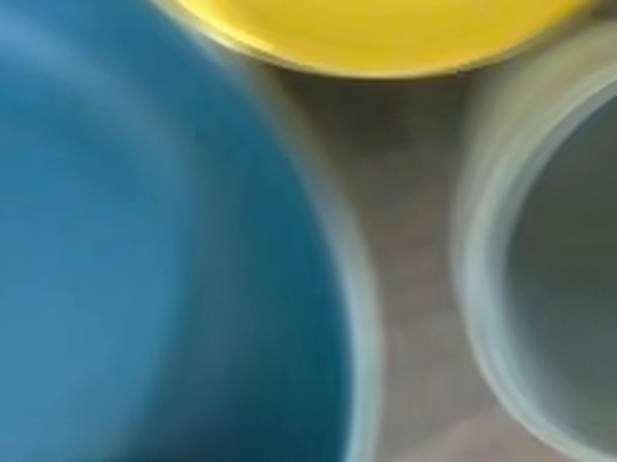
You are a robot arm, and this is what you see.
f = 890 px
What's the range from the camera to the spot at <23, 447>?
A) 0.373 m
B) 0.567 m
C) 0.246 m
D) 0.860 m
C)
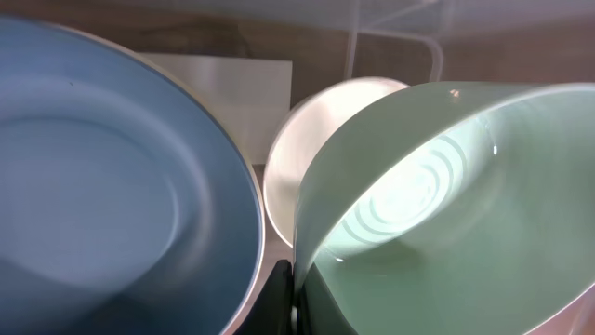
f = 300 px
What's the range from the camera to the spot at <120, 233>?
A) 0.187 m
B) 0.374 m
A)
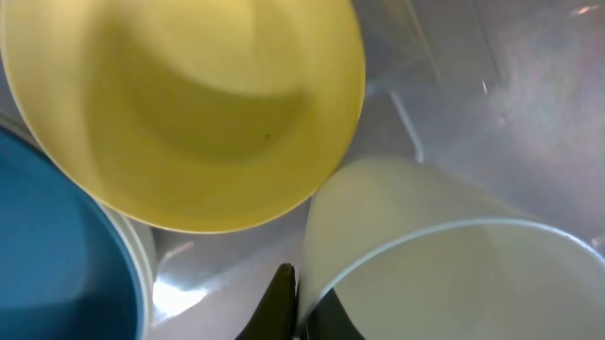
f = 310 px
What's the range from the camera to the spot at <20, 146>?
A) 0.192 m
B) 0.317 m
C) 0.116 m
C)
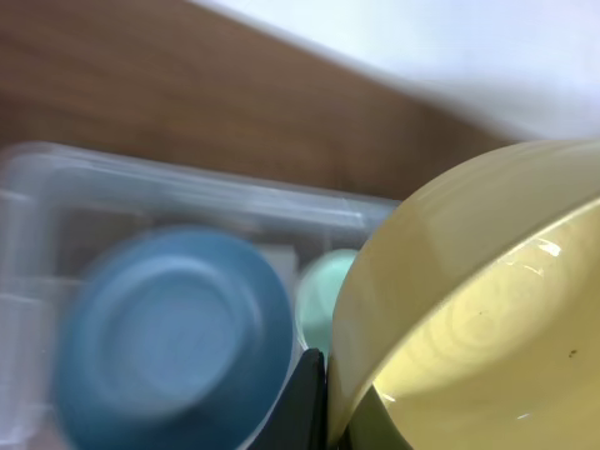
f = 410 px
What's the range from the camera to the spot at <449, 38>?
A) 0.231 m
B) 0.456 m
B)
